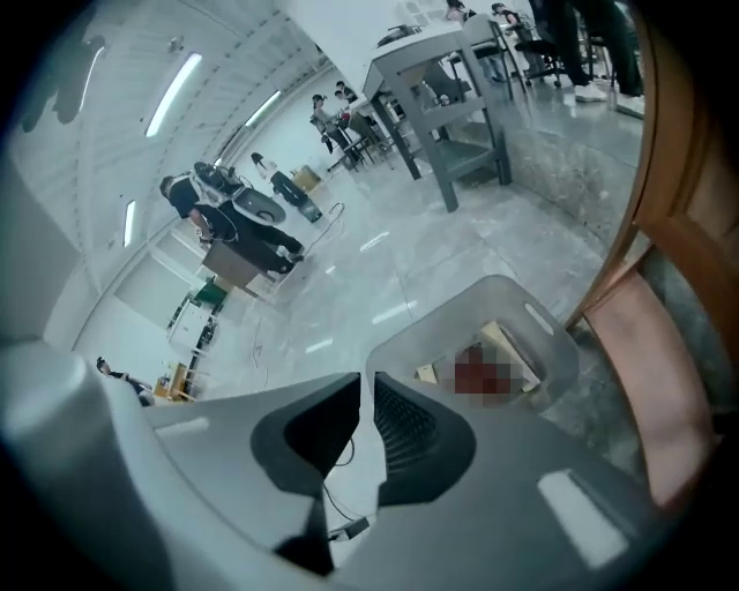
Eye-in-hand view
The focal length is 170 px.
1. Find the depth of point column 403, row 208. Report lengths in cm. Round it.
111 cm
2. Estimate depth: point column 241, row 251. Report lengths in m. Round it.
1.46 m
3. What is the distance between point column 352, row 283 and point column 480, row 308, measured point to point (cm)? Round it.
69 cm
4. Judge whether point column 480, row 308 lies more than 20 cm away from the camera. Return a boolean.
true
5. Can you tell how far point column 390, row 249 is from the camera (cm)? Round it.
94 cm
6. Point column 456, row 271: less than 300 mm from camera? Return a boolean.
false
